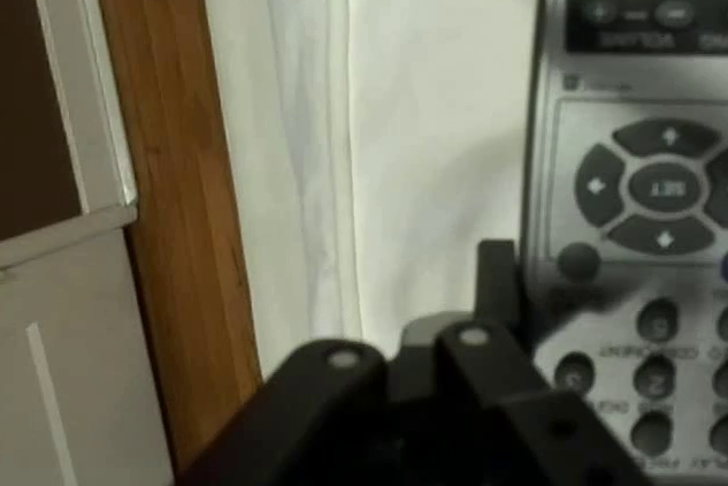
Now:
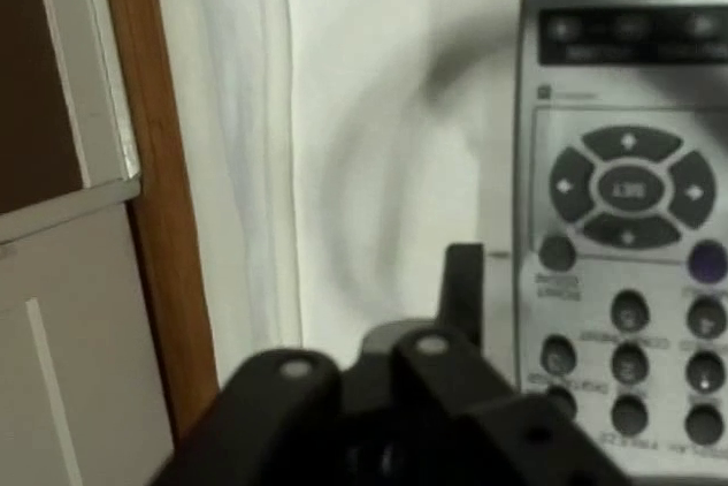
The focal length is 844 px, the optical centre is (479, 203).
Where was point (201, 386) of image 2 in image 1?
[199, 409]
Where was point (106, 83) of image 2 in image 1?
[104, 111]
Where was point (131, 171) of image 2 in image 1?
[128, 196]
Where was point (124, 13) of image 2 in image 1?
[123, 42]
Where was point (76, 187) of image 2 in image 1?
[75, 212]
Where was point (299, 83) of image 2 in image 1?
[371, 49]
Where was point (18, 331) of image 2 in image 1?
[19, 355]
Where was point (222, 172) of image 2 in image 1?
[272, 152]
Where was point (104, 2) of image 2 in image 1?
[102, 32]
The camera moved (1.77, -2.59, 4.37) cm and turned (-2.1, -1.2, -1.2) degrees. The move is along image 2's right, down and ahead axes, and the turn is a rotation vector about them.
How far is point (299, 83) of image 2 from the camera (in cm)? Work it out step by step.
Same point in image 1: (371, 49)
Lens distortion: small
Corrected for the turn = (371, 49) rotated by (2.1, 1.2, 1.2) degrees = (392, 15)
Parallax in x = 392 - 299 = 93 px
Pixels from centre = 392 - 479 = -87 px
Depth = (focal length * move right - pixels from centre * move ahead) / parallax = (844 * 1.77 - (-87) * 4.37) / 93 = (1493.88 - (-380.19)) / 93 = 1874.07 / 93 = 20.2 cm
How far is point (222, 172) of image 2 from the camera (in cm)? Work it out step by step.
Same point in image 1: (272, 152)
Lens distortion: small
Corrected for the turn = (272, 152) rotated by (2.1, 1.2, 1.2) degrees = (291, 117)
Parallax in x = 291 - 222 = 69 px
Pixels from centre = 291 - 479 = -188 px
Depth = (focal length * move right - pixels from centre * move ahead) / parallax = (844 * 1.77 - (-188) * 4.37) / 69 = (1493.88 - (-821.56)) / 69 = 2315.44 / 69 = 33.6 cm
